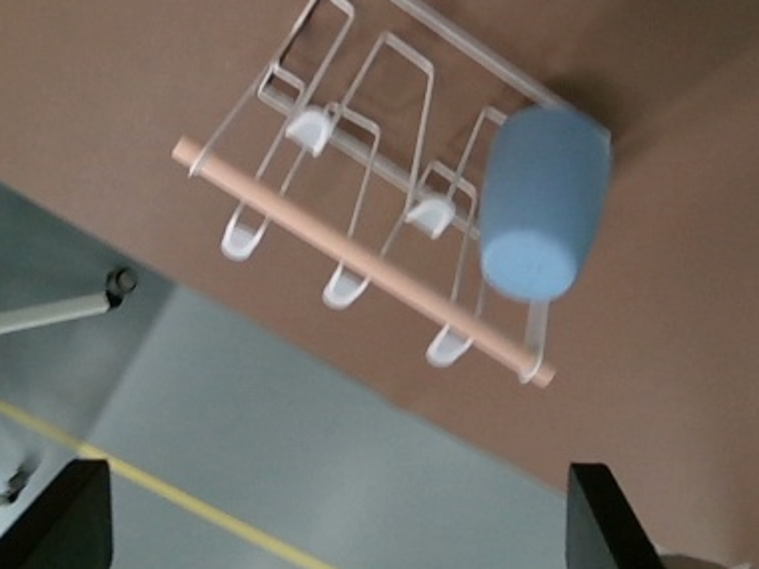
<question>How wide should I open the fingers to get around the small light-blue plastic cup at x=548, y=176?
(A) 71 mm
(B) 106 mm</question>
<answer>(A) 71 mm</answer>
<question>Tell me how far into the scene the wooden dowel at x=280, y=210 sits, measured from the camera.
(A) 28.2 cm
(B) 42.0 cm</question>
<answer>(B) 42.0 cm</answer>
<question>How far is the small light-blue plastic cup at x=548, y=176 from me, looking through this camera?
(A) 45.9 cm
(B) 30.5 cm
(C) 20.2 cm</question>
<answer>(A) 45.9 cm</answer>
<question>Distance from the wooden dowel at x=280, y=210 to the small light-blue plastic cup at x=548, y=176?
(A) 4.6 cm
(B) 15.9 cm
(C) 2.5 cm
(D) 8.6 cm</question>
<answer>(B) 15.9 cm</answer>
